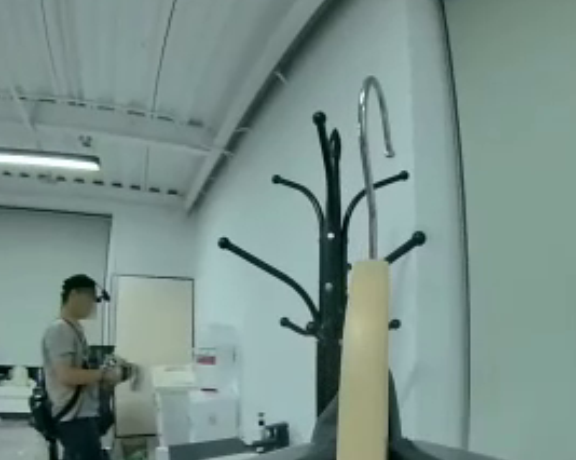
Guess how far the spot at (568, 391) is from the lens. Roughly is fine. 477 millimeters.
Guess how far the spot at (566, 80) is from the lens. Roughly is fine. 597 millimeters.
Guess how far the spot at (322, 169) is from the lens. Roughly is fine. 1305 millimeters.
Guess how far the spot at (242, 5) is from the lens. Roughly is fine. 1642 millimeters.
Guess how far the spot at (223, 268) is from the lens. Roughly is fine. 2772 millimeters.
Guess how far the spot at (518, 290) is from the lens. Roughly is fine. 648 millimeters.
If I drew a straight line from the spot at (518, 141) to the spot at (322, 169), how long would it be? Roughly is fine. 746 millimeters.
In this image, is the spot at (518, 141) over 2000 millimeters away from the camera? Yes or no? No.
